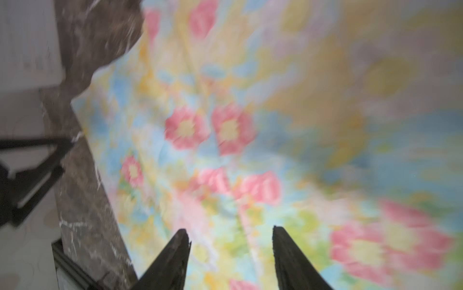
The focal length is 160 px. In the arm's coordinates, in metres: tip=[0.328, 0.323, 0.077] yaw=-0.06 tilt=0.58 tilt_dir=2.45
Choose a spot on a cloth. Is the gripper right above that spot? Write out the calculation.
Cloth: pixel (269, 113)
Where the gripper would land: (263, 194)
Offset right in the picture ≈ 0.004 m
Offset up in the picture ≈ 0.069 m
Picture right, in the arm's axes = (cos(yaw), sin(yaw)) = (cos(-0.06), sin(-0.06)) = (0.998, -0.060)
Picture up, in the arm's axes = (-sin(yaw), cos(yaw)) = (0.060, 0.998)
Move = offset right × picture right + offset up × picture up = 0.004 × (0.998, -0.060) + 0.069 × (0.060, 0.998) = (0.008, 0.069) m
Goal = tip + move = (0.328, 0.323) + (0.008, 0.069) = (0.336, 0.392) m
Distance to move = √(0.008² + 0.069²) = 0.069 m
Lined up (within 0.02 m)? 0.069 ≥ 0.02, so no
